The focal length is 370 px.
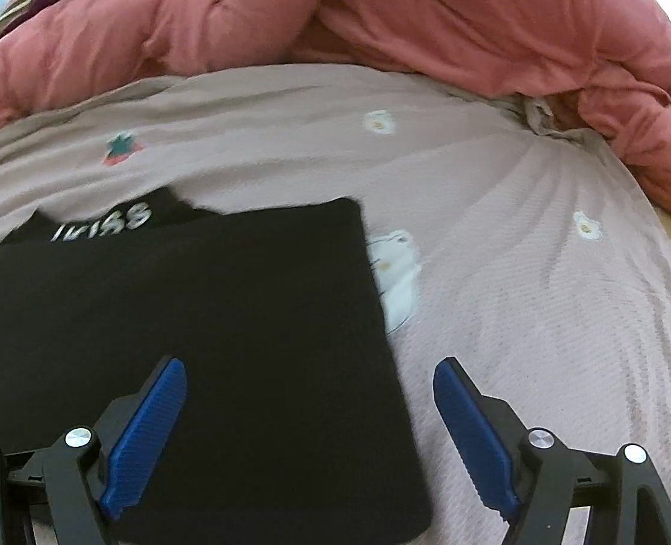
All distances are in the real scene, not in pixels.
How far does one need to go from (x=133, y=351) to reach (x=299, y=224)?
13.9 cm

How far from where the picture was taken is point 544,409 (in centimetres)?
17.0

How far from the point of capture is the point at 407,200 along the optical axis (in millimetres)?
293

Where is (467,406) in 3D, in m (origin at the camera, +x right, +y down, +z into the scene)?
(0.036, 0.036, 0.091)

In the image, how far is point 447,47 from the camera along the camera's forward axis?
1.267ft

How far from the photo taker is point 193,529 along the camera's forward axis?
0.124 meters

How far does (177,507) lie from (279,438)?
2.35 inches

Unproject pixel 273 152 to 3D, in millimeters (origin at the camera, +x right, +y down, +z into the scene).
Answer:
(-57, -112, 329)

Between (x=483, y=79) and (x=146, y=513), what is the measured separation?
527 mm

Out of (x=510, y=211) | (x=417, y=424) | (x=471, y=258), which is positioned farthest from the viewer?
(x=510, y=211)

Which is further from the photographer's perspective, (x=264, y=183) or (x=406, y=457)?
(x=264, y=183)

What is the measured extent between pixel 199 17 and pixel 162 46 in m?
0.068

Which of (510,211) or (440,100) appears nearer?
(510,211)

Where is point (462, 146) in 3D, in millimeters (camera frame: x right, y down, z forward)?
(133, -128, 351)

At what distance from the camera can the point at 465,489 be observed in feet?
0.469

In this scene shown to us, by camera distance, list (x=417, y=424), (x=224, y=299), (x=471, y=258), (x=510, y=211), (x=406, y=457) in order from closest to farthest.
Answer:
(x=406, y=457) < (x=417, y=424) < (x=224, y=299) < (x=471, y=258) < (x=510, y=211)

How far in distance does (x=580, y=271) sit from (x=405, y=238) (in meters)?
0.144

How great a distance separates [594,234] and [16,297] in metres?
0.475

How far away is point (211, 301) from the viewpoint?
8.38 inches

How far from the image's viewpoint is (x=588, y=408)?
16.6 centimetres

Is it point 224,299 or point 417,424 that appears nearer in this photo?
point 417,424

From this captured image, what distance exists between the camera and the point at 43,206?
270mm

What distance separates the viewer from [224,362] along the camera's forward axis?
0.185 meters
